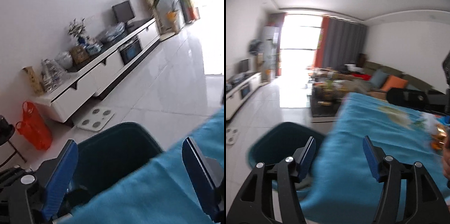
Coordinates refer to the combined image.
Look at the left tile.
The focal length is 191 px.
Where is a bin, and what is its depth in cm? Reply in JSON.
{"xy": [110, 152], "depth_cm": 39.4}
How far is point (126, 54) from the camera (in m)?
2.05
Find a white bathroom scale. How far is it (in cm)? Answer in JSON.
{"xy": [97, 118], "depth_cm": 158.6}
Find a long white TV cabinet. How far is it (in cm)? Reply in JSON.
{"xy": [102, 72], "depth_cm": 180.0}
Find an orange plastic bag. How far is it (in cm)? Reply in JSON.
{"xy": [34, 128], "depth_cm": 133.7}
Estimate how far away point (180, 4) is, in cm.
293.8
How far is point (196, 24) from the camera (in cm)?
299.1
